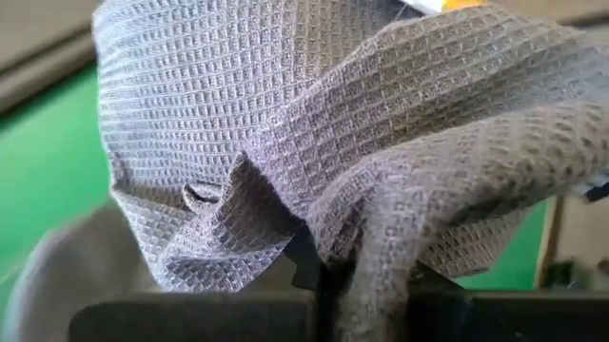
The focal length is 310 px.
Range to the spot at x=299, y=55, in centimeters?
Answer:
10 centimeters
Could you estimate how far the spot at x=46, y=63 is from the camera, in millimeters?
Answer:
445 millimeters
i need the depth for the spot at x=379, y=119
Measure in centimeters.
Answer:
9 centimeters
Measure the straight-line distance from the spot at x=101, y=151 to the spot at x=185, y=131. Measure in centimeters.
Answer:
38 centimeters
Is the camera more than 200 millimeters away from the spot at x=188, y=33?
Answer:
No
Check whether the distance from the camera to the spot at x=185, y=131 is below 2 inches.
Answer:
No
